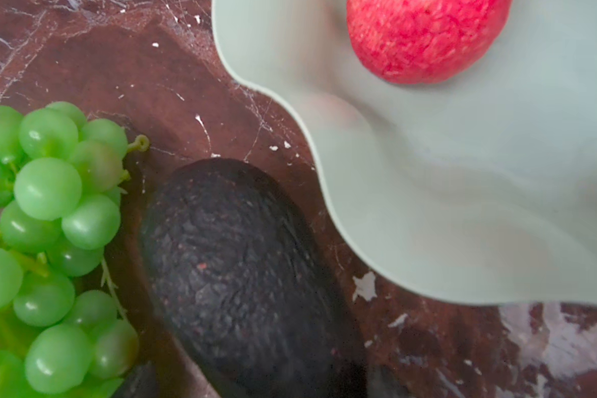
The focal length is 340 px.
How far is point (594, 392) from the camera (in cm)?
11.9
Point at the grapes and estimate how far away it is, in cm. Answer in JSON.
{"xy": [3, 272], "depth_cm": 10.3}
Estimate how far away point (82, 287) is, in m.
0.141
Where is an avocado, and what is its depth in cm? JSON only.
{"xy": [246, 288], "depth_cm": 9.1}
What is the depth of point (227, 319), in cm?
9.0
